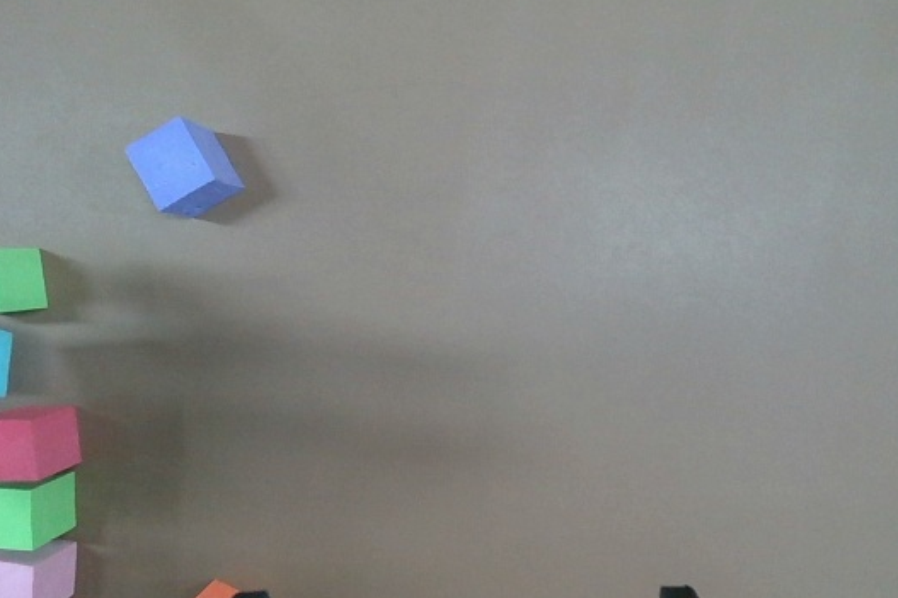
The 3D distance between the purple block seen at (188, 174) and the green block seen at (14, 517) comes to 36.9 centimeters.
